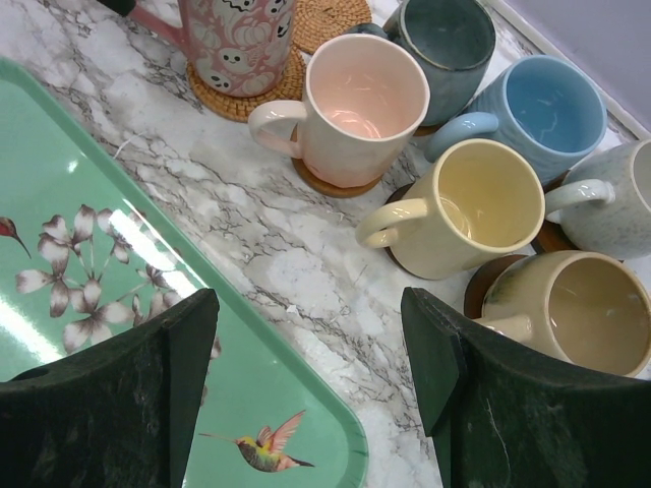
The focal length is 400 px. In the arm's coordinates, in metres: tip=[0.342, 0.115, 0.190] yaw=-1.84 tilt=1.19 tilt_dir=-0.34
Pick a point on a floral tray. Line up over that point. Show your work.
Floral tray: pixel (94, 259)
Spot straight below the gripper: (276, 332)
Gap right in the image ≈ -0.137 m
Gap up in the image ≈ 0.053 m
Image right, in the arm's axes = (cos(yaw), sin(yaw)) = (cos(-1.84), sin(-1.84)) = (-0.266, -0.964)
Image up, in the arm's axes = (-sin(yaw), cos(yaw)) = (0.964, -0.266)
Move = gap right × image right + gap up × image up = -0.137 × (-0.266, -0.964) + 0.053 × (0.964, -0.266) = (0.088, 0.118) m
New position = tip + move = (0.342, 0.115) + (0.088, 0.118) = (0.430, 0.233) m
Length of the move = √(0.088² + 0.118²) = 0.147 m
Lined up already (within 0.02 m)? 0.147 ≥ 0.02, so no
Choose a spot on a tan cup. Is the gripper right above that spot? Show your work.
Tan cup: pixel (473, 210)
Spot straight below the gripper: (276, 332)
Gap right in the image ≈ 0.160 m
Gap up in the image ≈ 0.098 m
Image right, in the arm's axes = (cos(yaw), sin(yaw)) = (cos(-1.84), sin(-1.84)) = (-0.266, -0.964)
Image up, in the arm's axes = (-sin(yaw), cos(yaw)) = (0.964, -0.266)
Move = gap right × image right + gap up × image up = 0.160 × (-0.266, -0.964) + 0.098 × (0.964, -0.266) = (0.052, -0.180) m
New position = tip + move = (0.342, 0.115) + (0.052, -0.180) = (0.394, -0.065) m
Length of the move = √(0.052² + (-0.180)²) = 0.187 m
Lined up (within 0.02 m)? 0.187 ≥ 0.02, so no
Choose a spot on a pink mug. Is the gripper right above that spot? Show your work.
Pink mug: pixel (236, 41)
Spot straight below the gripper: (276, 332)
Gap right in the image ≈ -0.040 m
Gap up in the image ≈ 0.200 m
Image right, in the arm's axes = (cos(yaw), sin(yaw)) = (cos(-1.84), sin(-1.84)) = (-0.266, -0.964)
Image up, in the arm's axes = (-sin(yaw), cos(yaw)) = (0.964, -0.266)
Move = gap right × image right + gap up × image up = -0.040 × (-0.266, -0.964) + 0.200 × (0.964, -0.266) = (0.203, -0.015) m
New position = tip + move = (0.342, 0.115) + (0.203, -0.015) = (0.545, 0.100) m
Length of the move = √(0.203² + (-0.015)²) = 0.204 m
Lined up (within 0.02 m)? 0.204 ≥ 0.02, so no
